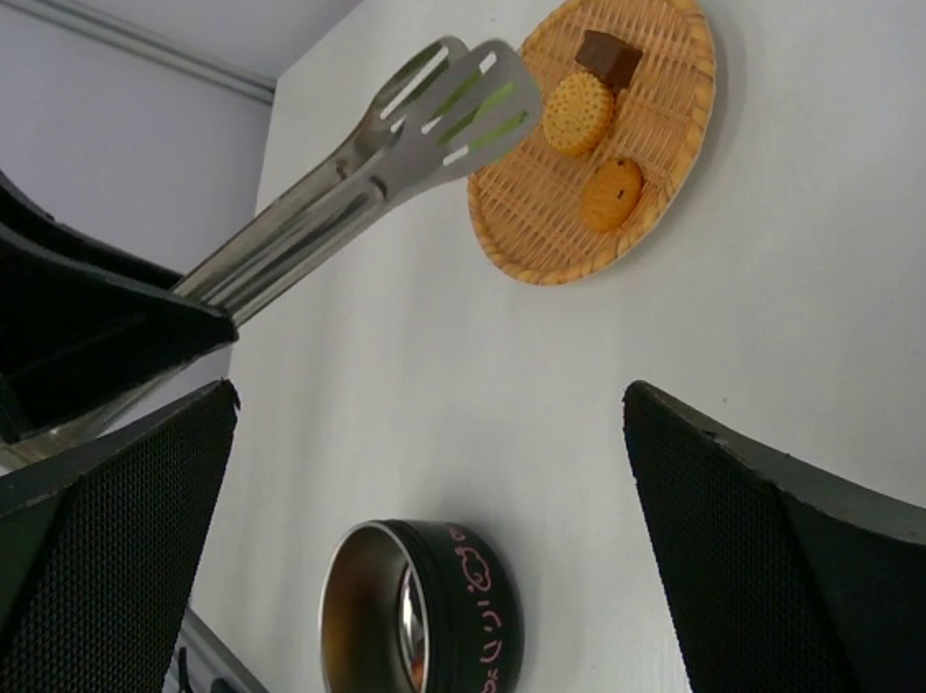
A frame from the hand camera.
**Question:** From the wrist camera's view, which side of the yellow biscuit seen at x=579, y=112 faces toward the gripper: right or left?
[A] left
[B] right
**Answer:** [A]

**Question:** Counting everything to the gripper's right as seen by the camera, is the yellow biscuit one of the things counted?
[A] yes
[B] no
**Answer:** [A]

